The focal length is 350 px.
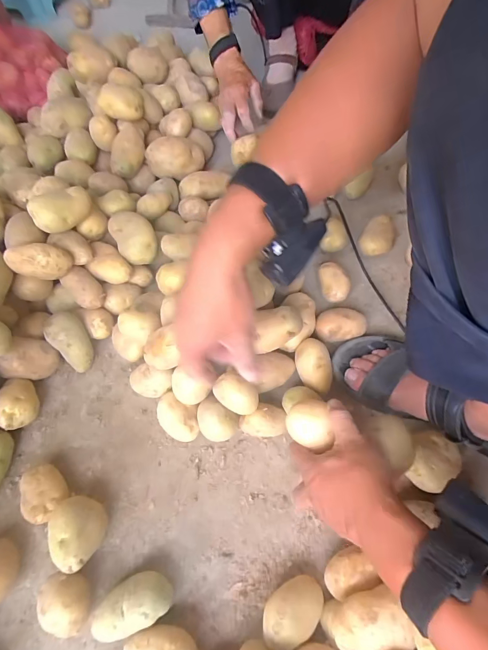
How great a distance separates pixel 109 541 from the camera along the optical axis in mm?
426

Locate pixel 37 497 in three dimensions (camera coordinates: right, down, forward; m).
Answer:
(-0.250, 0.208, 0.417)

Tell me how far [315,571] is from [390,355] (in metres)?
0.281

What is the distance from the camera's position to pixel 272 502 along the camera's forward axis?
0.437m

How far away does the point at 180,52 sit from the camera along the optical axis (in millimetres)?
833

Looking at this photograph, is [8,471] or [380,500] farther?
[8,471]

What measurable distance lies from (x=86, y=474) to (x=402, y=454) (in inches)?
15.48

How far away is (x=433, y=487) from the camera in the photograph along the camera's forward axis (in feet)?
1.320

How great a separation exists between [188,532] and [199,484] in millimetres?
54

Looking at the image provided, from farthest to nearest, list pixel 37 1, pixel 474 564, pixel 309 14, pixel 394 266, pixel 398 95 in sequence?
pixel 37 1 → pixel 309 14 → pixel 394 266 → pixel 398 95 → pixel 474 564

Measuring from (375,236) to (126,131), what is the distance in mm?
505

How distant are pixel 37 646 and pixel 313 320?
1.660 feet

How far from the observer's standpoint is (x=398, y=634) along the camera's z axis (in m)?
0.310

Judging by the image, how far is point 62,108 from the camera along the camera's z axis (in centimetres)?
68.4

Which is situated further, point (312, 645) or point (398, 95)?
point (312, 645)

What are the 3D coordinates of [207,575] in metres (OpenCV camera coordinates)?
(-0.042, 0.291, 0.401)

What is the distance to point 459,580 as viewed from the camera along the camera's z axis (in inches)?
8.50

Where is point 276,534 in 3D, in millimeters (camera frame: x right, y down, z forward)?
(39, 254, 418)

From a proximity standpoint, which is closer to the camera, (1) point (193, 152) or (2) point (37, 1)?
(1) point (193, 152)

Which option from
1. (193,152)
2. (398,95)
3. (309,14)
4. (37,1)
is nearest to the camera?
(398,95)

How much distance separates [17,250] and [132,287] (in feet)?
0.540

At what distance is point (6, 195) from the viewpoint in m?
0.607

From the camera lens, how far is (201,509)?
1.429 ft
